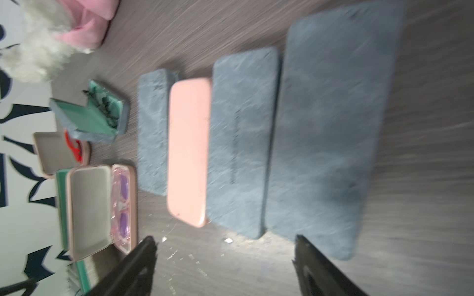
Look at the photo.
The lid located at column 96, row 221 is located 0.39 m from the end effector's fingertips.
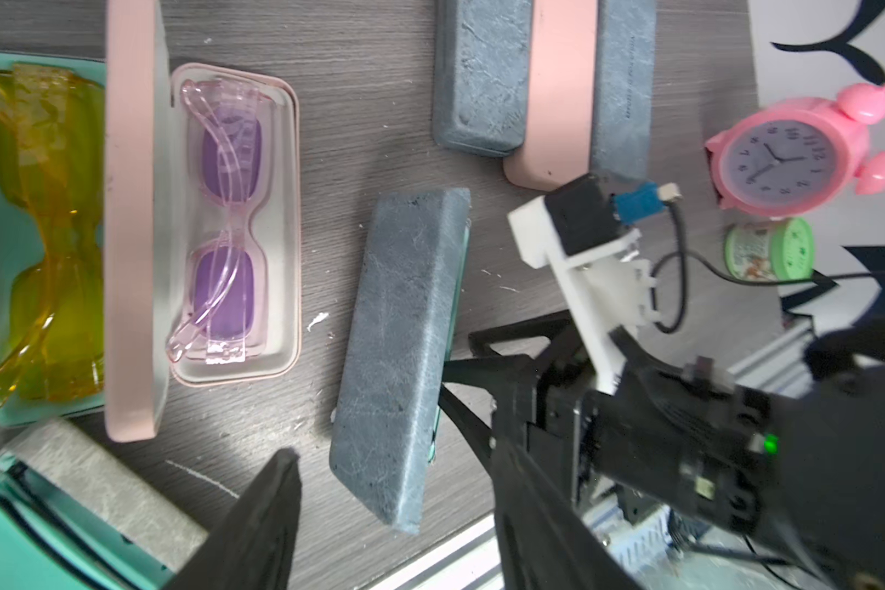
The pale pink case located at column 157, row 225 is located 0.12 m from the end effector's fingertips.
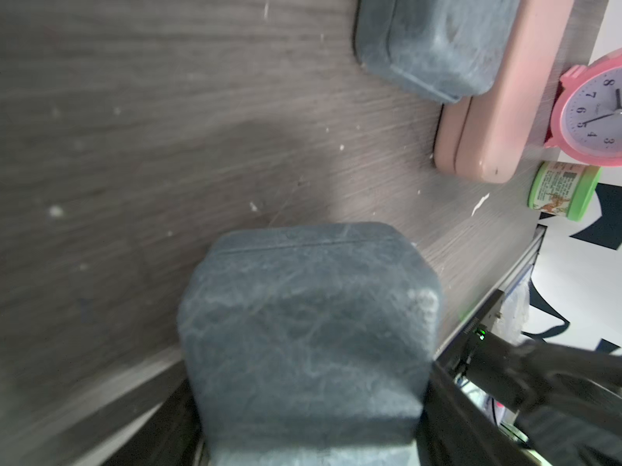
The pink case located at column 487, row 123 is located 0.14 m from the end effector's fingertips.
